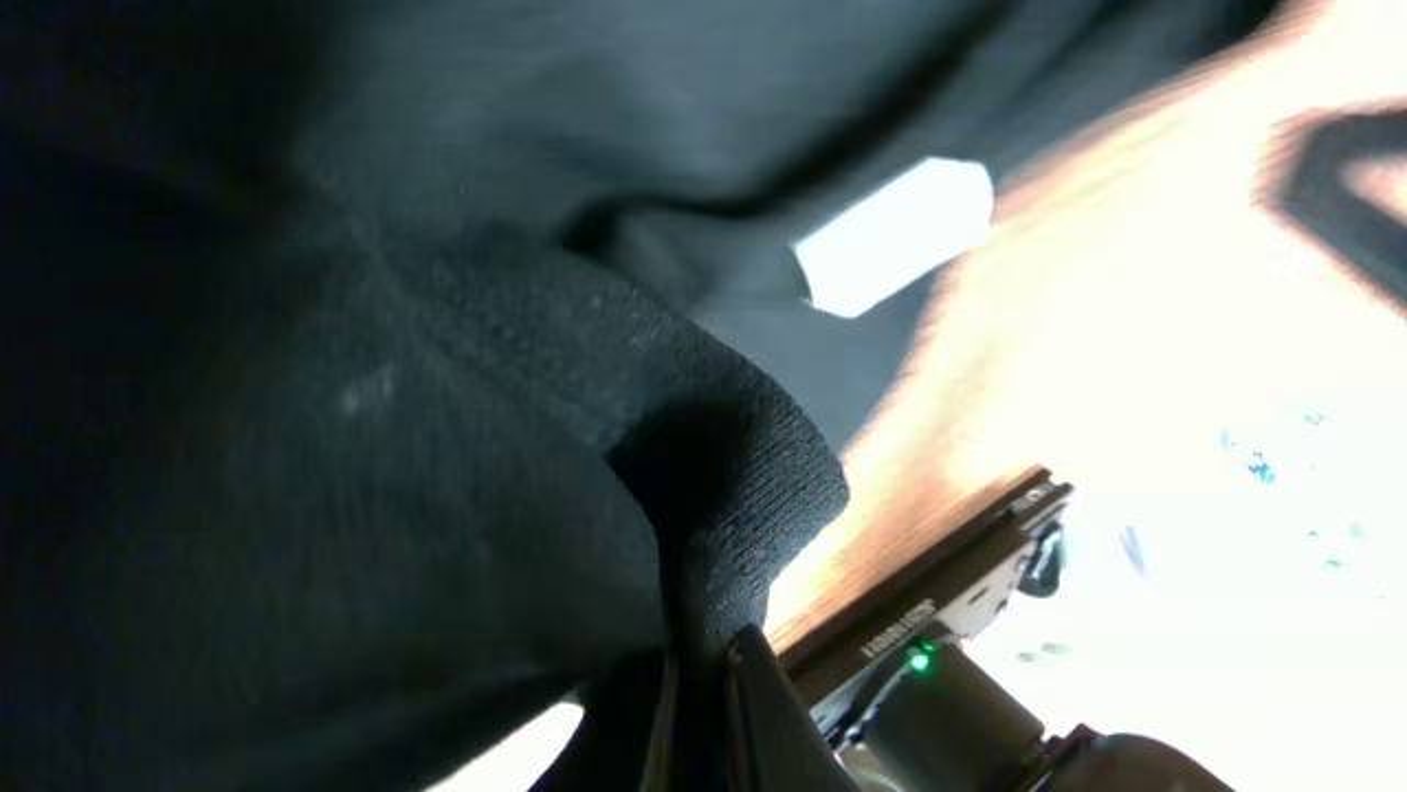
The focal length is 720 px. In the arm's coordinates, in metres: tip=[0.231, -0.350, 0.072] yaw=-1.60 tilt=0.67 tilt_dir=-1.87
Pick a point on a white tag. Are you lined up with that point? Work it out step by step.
White tag: pixel (920, 221)
Where the gripper would land if lowered vertically: (492, 407)
Error right in the picture ≈ 0.143 m
Error up in the picture ≈ 0.001 m
Picture right, in the arm's axes = (cos(yaw), sin(yaw)) = (cos(-1.60), sin(-1.60)) = (-0.029, -1.000)
Picture up, in the arm's axes = (-sin(yaw), cos(yaw)) = (1.000, -0.029)
Move = error right × picture right + error up × picture up = 0.143 × (-0.029, -1.000) + 0.001 × (1.000, -0.029) = (-0.003, -0.143) m
New position = tip + move = (0.231, -0.350) + (-0.003, -0.143) = (0.228, -0.493) m
Length of the move = √((-0.003)² + (-0.143)²) = 0.143 m
Lined up (within 0.02 m)? 0.143 ≥ 0.02, so no
